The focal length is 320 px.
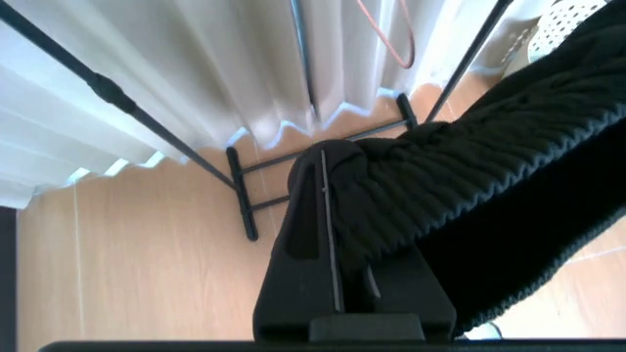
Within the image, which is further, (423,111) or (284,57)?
(423,111)

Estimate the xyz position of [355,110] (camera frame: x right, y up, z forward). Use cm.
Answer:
(18.8, 27.2, 135.4)

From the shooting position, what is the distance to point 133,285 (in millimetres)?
1247

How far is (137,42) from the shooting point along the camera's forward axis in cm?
73.0

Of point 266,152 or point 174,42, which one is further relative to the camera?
point 266,152

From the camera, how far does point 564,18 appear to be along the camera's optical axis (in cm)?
111.8

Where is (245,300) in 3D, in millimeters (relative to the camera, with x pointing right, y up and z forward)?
(-242, -473, 1193)

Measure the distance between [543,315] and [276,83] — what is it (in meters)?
1.207

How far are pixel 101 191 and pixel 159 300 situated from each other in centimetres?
55.3

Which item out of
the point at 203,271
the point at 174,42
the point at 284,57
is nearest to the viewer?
the point at 174,42

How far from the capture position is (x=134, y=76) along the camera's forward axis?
2.912 ft

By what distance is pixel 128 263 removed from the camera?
1.275 m

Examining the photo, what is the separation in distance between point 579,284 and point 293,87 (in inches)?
47.10

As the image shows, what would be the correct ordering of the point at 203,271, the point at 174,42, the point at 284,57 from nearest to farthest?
the point at 174,42
the point at 284,57
the point at 203,271

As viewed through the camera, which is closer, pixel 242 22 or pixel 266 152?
pixel 242 22

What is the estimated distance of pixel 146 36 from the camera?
72.7cm

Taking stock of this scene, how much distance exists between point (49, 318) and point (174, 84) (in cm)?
109.4

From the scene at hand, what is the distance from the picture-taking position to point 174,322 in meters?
1.191

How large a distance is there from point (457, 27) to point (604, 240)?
0.923 m

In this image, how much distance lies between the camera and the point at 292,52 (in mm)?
853

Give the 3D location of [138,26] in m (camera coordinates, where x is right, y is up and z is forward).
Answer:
(-0.377, 0.322, 0.696)

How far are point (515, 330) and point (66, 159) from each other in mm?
1741

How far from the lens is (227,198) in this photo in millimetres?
1315
